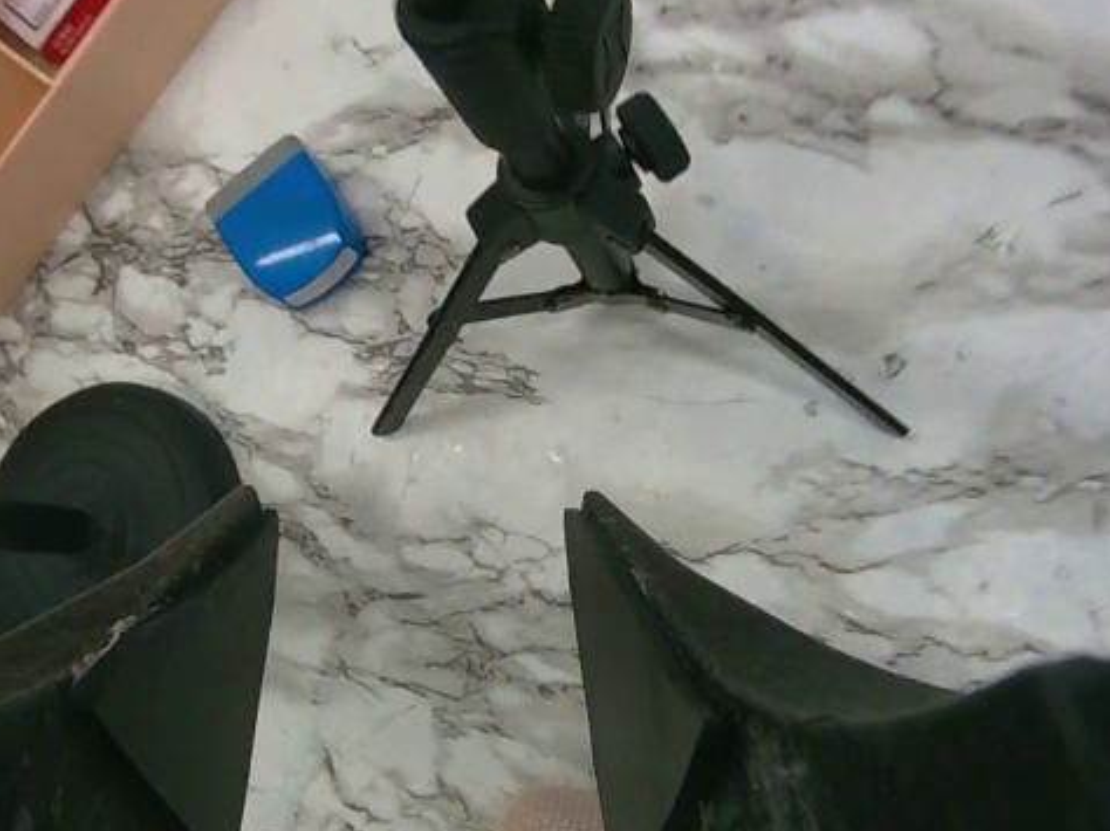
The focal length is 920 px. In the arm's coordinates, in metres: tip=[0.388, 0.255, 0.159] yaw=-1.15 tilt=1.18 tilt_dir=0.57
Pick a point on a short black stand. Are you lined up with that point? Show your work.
Short black stand: at (532, 73)
Going straight down, the gripper lands at: (603, 582)
Offset right in the image ≈ 0.023 m, after correcting for the viewing angle (in raw pixels, the point is left of the landing spot)
Offset up in the image ≈ 0.074 m
Image right, in the arm's axes = (cos(yaw), sin(yaw)) = (cos(-1.15), sin(-1.15)) = (0.408, -0.913)
Image up, in the arm's axes = (-sin(yaw), cos(yaw)) = (0.913, 0.408)
Move = offset right × image right + offset up × image up = 0.023 × (0.408, -0.913) + 0.074 × (0.913, 0.408) = (0.077, 0.009) m
Goal = tip + move = (0.388, 0.255) + (0.077, 0.009) = (0.465, 0.264) m
Distance to move = √(0.077² + 0.009²) = 0.078 m
Lined up (within 0.02 m)? 0.078 ≥ 0.02, so no
